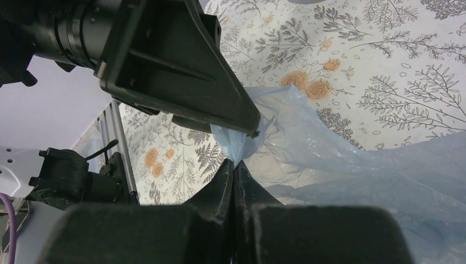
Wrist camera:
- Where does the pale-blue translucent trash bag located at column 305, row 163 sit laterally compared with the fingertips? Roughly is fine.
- Maybe 8 cm to the right.
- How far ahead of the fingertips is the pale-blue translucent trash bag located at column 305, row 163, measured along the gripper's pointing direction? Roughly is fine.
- Roughly 7 cm ahead of the tips.
